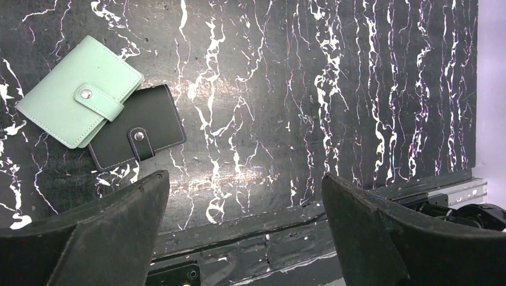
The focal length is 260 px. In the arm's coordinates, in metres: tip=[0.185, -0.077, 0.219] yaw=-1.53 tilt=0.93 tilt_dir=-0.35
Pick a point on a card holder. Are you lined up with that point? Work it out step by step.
Card holder: at (144, 131)
Spot straight below the gripper: (172, 152)
Gap right in the picture ≈ -0.036 m
Gap up in the picture ≈ 0.027 m
Picture right, in the arm's axes = (cos(yaw), sin(yaw)) = (cos(-1.53), sin(-1.53)) = (0.041, -0.999)
Picture up, in the arm's axes = (-sin(yaw), cos(yaw)) = (0.999, 0.041)
Move = gap right × picture right + gap up × picture up = -0.036 × (0.041, -0.999) + 0.027 × (0.999, 0.041) = (0.025, 0.037) m
Goal = tip + move = (0.185, -0.077) + (0.025, 0.037) = (0.210, -0.040) m
Length of the move = √(0.025² + 0.037²) = 0.045 m
Lined up (within 0.02 m)? 0.045 ≥ 0.02, so no
